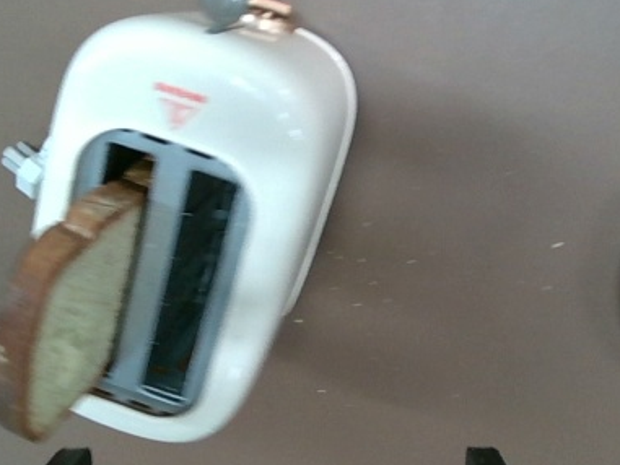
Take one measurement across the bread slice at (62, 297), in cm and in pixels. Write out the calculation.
Physical size ≈ 10.8 cm
Edge pixels: (28, 437), (89, 193)
Size in the image = sqrt((89 - 28)^2 + (437 - 193)^2) = 252 px
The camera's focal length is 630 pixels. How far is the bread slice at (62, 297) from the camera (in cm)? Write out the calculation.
Distance = focal length * physical size / size in the image = 630 * 10.8 / 252 = 27.0 cm
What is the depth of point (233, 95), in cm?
28.0
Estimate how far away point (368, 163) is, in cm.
44.9
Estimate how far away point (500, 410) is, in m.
0.50
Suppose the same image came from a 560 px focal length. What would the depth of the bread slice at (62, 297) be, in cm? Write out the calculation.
Distance = focal length * physical size / size in the image = 560 * 10.8 / 252 = 24.0 cm
